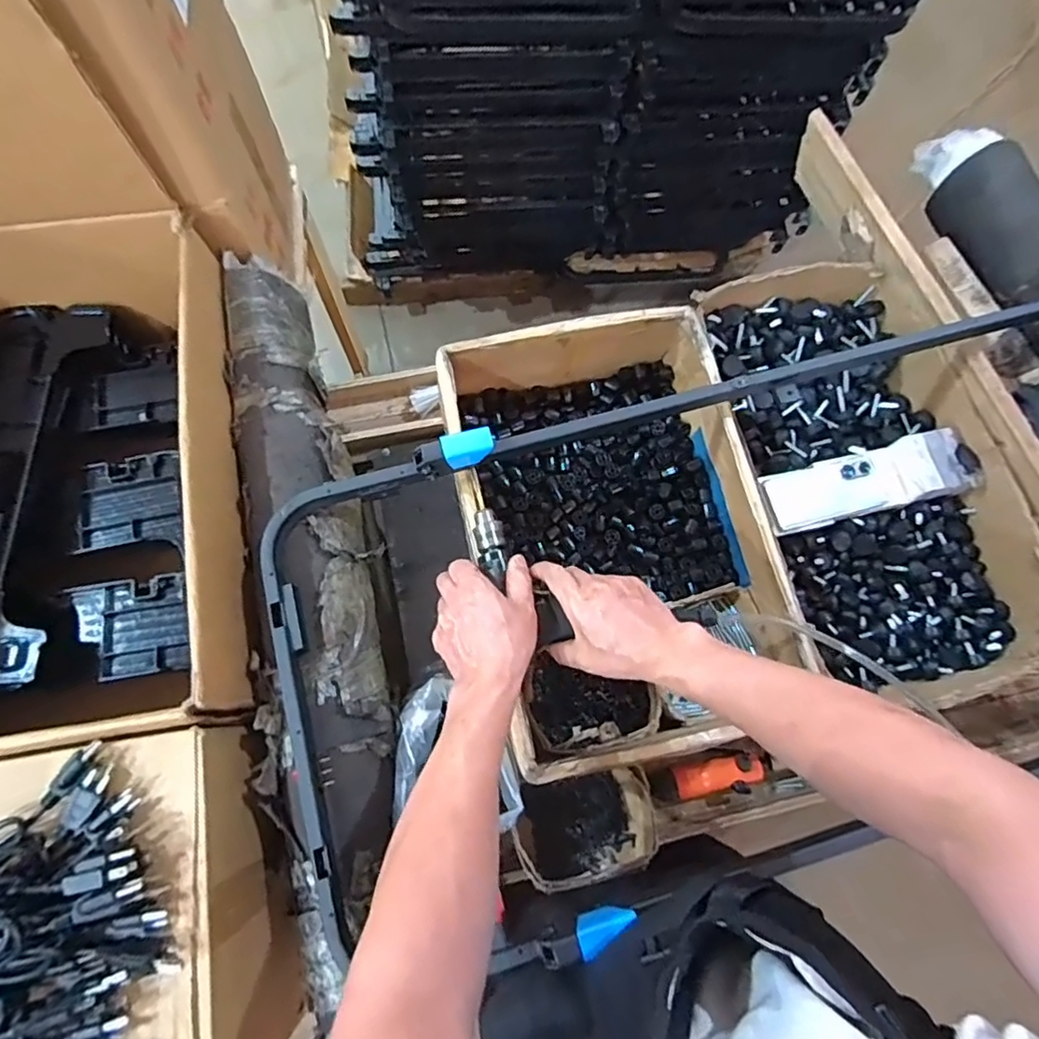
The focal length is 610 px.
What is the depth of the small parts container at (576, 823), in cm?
75.5
